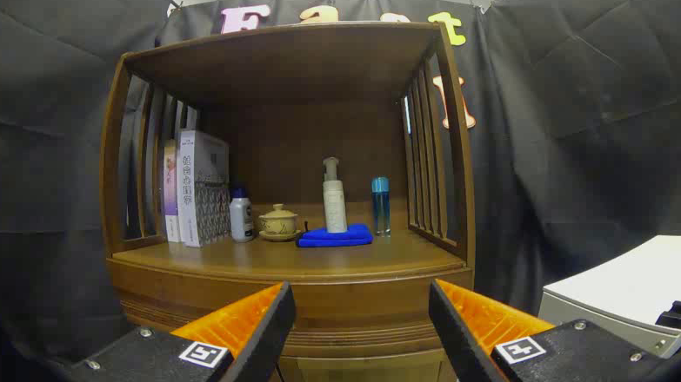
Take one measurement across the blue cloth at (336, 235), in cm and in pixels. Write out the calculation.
Actual span ≈ 13.6 cm
Edges: (299, 238), (372, 233)
Span in pixels = √((372 − 299)² + (238 − 233)²) = 73 px
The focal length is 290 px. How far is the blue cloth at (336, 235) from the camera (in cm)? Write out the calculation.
Depth = focal length × actual span ÷ span in pixels = 290 × 13.6 ÷ 73 = 54.0 cm
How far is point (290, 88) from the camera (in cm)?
59.6
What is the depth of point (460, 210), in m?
0.343
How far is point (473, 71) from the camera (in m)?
1.214
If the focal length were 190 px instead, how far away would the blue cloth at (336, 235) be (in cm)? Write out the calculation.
Depth = focal length × actual span ÷ span in pixels = 190 × 13.6 ÷ 73 = 35.4 cm
